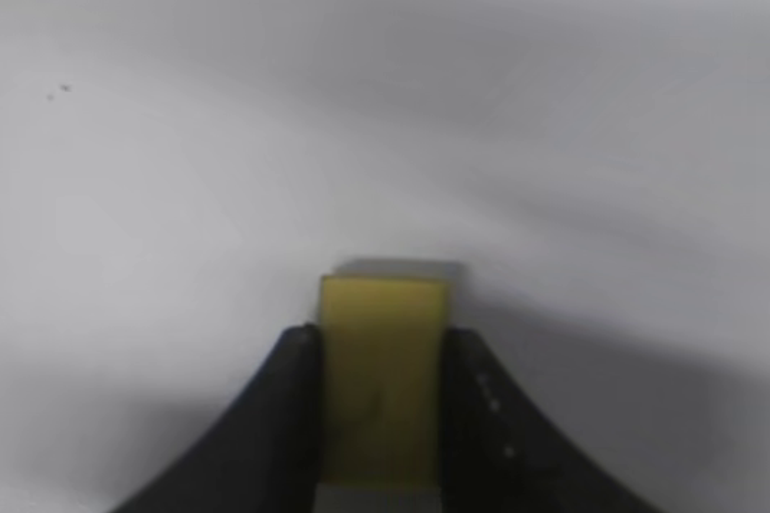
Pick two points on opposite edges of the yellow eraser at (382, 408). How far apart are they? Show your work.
Actual size ≈ 3.3 cm
Opposite edges: (382, 278), (382, 487)
Size in pixels = 487 − 278 = 209 px
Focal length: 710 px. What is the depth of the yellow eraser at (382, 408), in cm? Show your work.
Distance from the camera = focal length × actual size ÷ size in pixels = 710 × 3.3 ÷ 209 = 11.2 cm
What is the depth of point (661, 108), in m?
0.128
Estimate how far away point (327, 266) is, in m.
0.129
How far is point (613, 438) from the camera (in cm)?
12.6
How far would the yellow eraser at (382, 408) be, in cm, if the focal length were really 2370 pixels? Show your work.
Distance from the camera = focal length × actual size ÷ size in pixels = 2370 × 3.3 ÷ 209 = 37.4 cm
